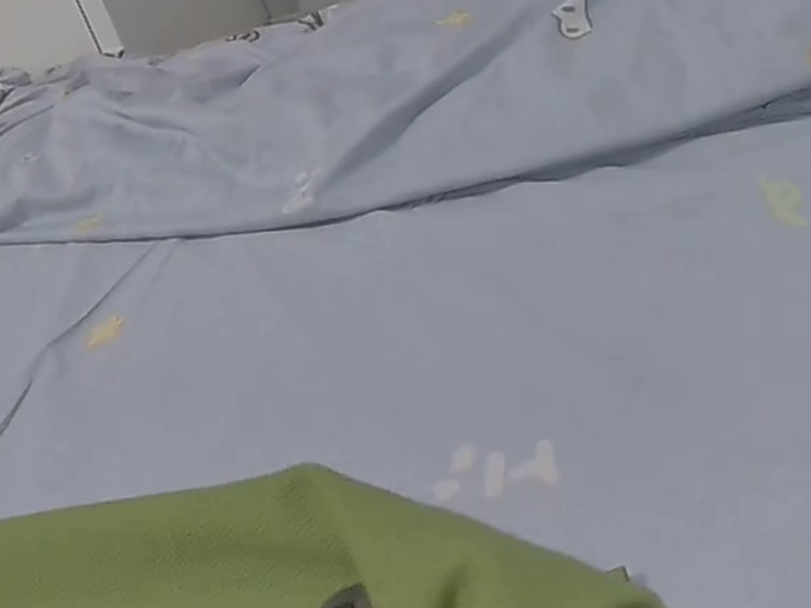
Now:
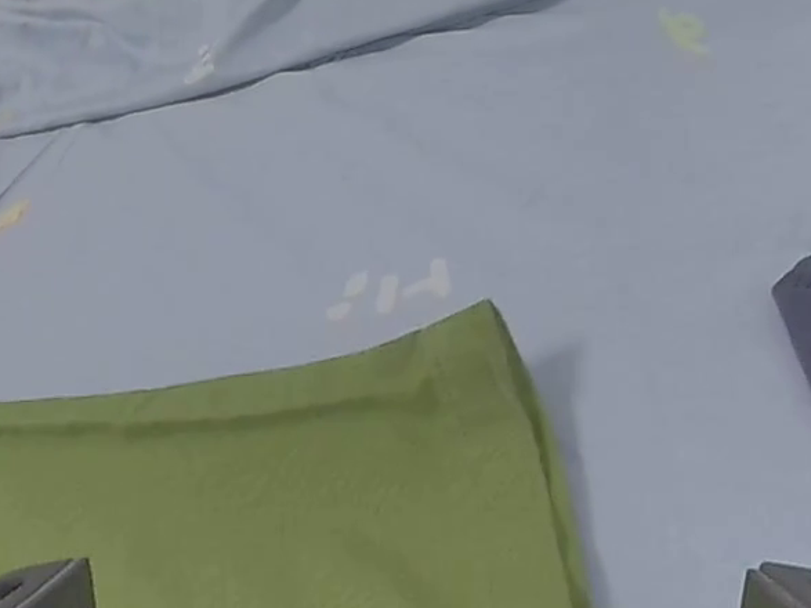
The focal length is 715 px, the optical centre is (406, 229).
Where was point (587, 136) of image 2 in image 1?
[690, 314]
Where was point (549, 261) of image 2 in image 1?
[653, 452]
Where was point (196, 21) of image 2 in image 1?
[295, 148]
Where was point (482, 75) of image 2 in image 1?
[583, 235]
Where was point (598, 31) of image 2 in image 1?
[698, 193]
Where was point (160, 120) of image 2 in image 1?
[257, 248]
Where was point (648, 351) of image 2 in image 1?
[749, 556]
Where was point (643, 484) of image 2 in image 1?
out of view
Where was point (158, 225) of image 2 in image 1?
[258, 367]
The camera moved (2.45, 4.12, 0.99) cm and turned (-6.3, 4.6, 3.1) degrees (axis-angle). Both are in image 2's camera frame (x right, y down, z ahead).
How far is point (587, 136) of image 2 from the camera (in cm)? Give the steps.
Match in image 1: (690, 314)
Lens distortion: too large to triangulate
Depth by eye ≈ 33.0 cm
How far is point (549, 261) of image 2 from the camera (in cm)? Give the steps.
Match in image 1: (653, 452)
Lens distortion: too large to triangulate
Depth by eye ≈ 27.5 cm
